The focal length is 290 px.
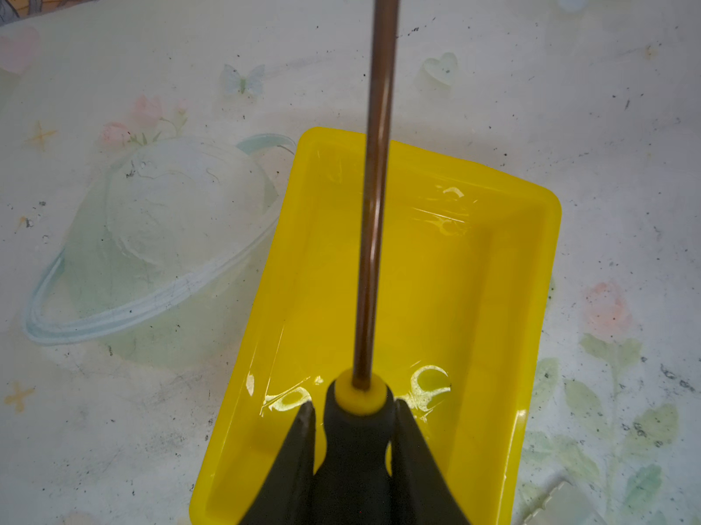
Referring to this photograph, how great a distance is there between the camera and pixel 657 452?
0.24 meters

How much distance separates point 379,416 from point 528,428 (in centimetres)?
23.7

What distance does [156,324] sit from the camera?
0.26 meters

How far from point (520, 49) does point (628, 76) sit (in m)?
0.10

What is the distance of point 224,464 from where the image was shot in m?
0.18

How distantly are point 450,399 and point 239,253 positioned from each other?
8.51 inches

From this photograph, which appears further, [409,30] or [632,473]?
[409,30]

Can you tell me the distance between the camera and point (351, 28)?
11.69 inches

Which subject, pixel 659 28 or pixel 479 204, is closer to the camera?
pixel 479 204

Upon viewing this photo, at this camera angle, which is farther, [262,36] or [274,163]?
[262,36]

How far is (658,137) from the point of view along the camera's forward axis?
0.27 meters

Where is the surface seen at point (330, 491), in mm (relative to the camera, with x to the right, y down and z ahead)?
(-4, 45, 63)

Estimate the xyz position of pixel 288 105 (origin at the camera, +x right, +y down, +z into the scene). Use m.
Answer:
(-0.061, -0.144, 0.286)

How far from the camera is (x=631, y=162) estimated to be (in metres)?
0.26

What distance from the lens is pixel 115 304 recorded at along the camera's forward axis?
0.26m

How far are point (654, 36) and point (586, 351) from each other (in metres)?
0.30

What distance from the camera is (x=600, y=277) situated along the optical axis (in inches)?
9.96

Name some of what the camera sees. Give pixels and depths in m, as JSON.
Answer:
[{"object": "screwdriver", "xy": [371, 272], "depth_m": 0.077}]
